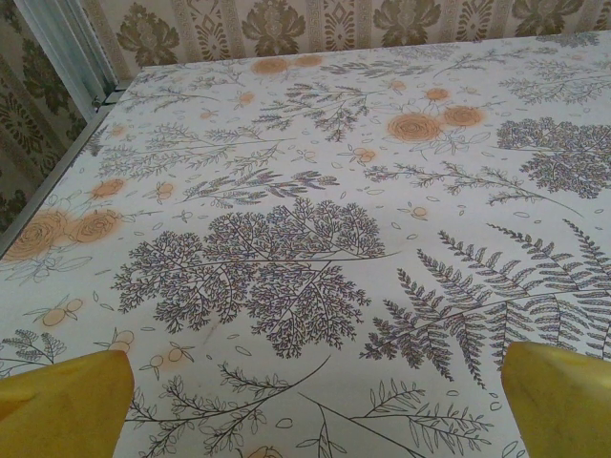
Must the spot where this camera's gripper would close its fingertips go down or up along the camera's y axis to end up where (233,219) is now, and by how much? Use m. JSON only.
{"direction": "up", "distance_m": 0.041}

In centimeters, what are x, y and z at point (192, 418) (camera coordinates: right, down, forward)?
(-5.0, 8.2, 16.0)

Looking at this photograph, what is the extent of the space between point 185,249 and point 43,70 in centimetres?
31.0

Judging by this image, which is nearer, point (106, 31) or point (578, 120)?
point (578, 120)

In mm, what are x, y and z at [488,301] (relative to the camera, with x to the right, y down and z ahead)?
(90, 36, 185)

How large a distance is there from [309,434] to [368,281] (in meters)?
0.080

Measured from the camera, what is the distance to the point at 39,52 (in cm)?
37.7

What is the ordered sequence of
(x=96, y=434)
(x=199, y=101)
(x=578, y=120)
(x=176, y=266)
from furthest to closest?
(x=199, y=101) → (x=578, y=120) → (x=176, y=266) → (x=96, y=434)

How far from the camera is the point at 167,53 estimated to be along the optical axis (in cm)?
42.5

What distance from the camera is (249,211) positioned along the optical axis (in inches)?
9.60

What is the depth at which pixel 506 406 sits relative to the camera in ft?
0.496

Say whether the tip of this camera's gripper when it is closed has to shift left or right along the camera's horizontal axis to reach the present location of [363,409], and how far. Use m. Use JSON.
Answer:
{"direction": "right", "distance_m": 0.021}

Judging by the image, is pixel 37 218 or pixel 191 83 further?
pixel 191 83

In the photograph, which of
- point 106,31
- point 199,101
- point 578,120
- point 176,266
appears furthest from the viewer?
point 106,31

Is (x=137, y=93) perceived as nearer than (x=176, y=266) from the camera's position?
No

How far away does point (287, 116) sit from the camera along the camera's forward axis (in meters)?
0.319

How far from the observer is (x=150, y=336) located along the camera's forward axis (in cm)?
18.8

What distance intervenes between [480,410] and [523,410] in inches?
2.98

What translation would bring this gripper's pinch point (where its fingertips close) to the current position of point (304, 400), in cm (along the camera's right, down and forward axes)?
(-0.4, 4.0, 6.7)

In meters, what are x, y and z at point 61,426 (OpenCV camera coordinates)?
(-0.048, 0.038, 0.071)

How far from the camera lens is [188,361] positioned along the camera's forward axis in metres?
0.178

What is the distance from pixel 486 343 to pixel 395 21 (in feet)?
1.163

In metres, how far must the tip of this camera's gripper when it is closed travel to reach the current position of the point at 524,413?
0.050

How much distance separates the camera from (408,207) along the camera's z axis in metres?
0.233

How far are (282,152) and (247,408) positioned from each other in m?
0.185

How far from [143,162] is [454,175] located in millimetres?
233

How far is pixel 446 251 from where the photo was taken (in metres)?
0.208
